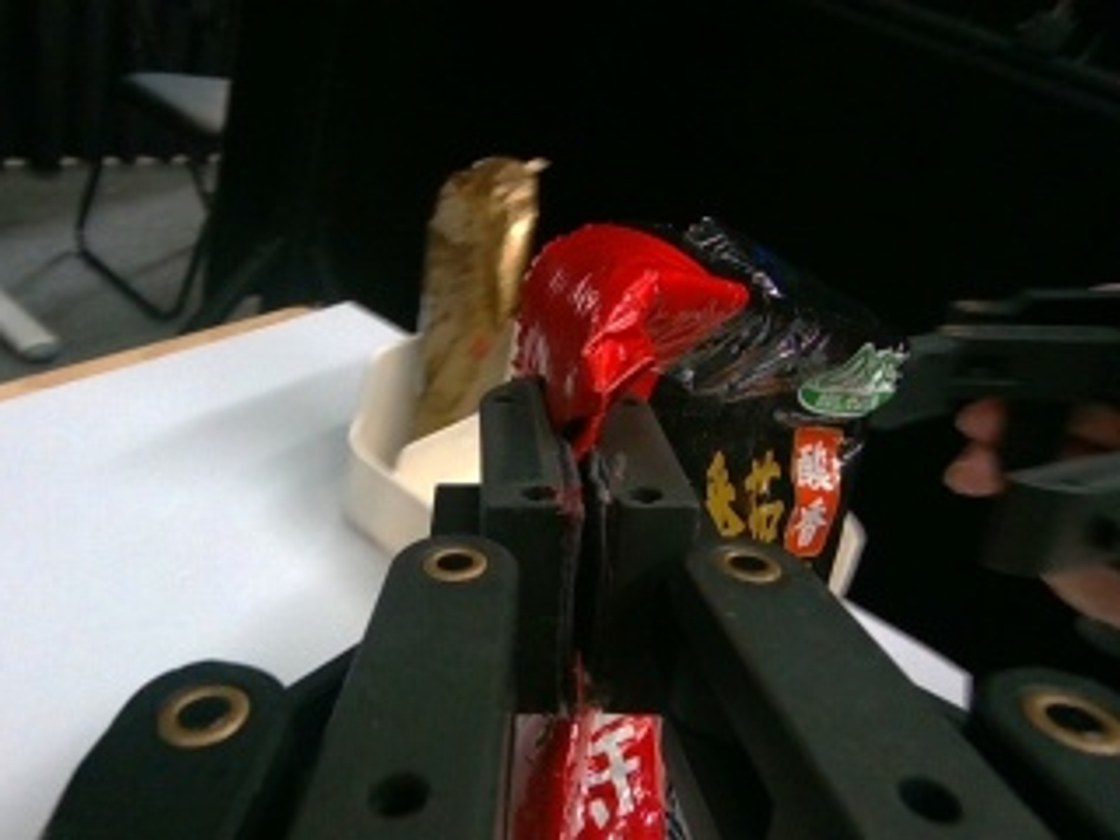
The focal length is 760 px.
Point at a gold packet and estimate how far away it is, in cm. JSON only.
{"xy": [477, 246], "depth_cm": 35.8}
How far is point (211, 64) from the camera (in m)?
2.390
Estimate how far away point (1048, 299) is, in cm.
23.1
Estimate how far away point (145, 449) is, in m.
0.398
